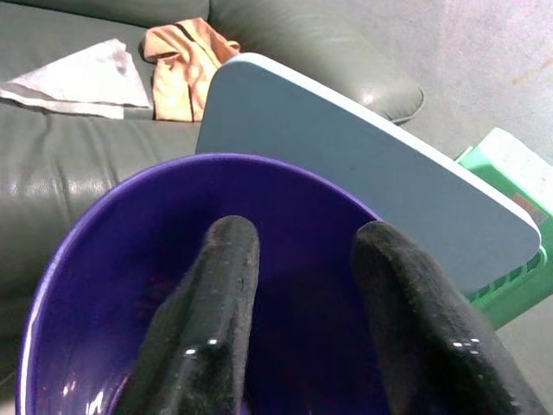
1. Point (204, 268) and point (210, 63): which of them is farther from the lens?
point (210, 63)
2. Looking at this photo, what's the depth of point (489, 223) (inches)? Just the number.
13.9
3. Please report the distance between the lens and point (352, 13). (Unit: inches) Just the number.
44.2
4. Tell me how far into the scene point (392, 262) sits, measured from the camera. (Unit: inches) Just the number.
2.9
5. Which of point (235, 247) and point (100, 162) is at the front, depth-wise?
point (235, 247)
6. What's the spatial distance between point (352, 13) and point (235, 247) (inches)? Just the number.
49.6
